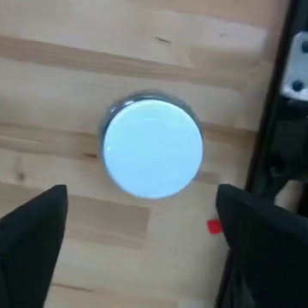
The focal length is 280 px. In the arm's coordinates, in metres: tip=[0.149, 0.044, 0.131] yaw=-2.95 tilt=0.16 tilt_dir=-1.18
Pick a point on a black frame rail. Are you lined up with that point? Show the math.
Black frame rail: pixel (279, 109)
Where the gripper would land: (141, 175)
Offset right in the image: about 0.116 m
Offset up in the image: about 0.030 m
Image right, in the arm's axes = (cos(yaw), sin(yaw)) = (cos(-2.95), sin(-2.95)) = (-0.982, -0.190)
Image up, in the arm's axes = (-sin(yaw), cos(yaw)) = (0.190, -0.982)
Move = offset right * image right + offset up * image up = 0.116 * (-0.982, -0.190) + 0.030 * (0.190, -0.982) = (-0.108, -0.052) m
Goal = tip + move = (0.149, 0.044) + (-0.108, -0.052) = (0.041, -0.008) m
Distance to move = sqrt((-0.108)^2 + (-0.052)^2) = 0.120 m
Lined up (within 0.02 m)? 0.120 >= 0.02, so no
